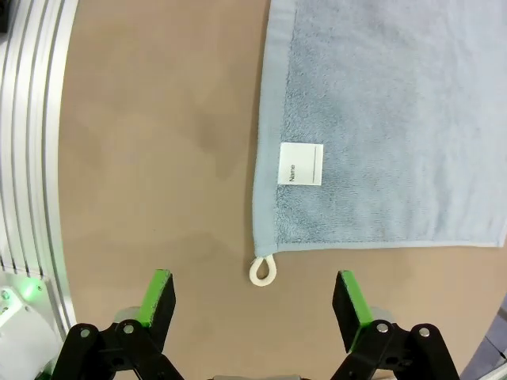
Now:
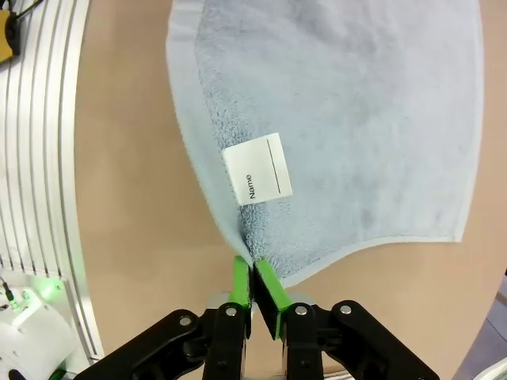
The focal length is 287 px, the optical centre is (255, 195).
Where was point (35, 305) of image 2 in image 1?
[15, 307]
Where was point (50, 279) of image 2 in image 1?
[31, 279]
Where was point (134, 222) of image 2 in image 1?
[126, 224]
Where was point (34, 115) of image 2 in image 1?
[18, 98]
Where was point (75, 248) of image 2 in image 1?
[58, 246]
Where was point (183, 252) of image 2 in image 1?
[183, 261]
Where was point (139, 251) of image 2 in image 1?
[131, 257]
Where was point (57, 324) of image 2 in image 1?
[39, 327]
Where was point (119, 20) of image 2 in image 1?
out of view
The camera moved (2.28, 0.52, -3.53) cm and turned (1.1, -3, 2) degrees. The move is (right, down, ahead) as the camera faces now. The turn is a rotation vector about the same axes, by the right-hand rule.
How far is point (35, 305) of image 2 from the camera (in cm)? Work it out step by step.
Match in image 1: (15, 307)
Lens distortion: too large to triangulate
Estimated depth: about 36.2 cm
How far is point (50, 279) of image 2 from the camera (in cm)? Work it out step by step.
Match in image 1: (31, 279)
Lens distortion: too large to triangulate
Estimated depth: about 38.6 cm
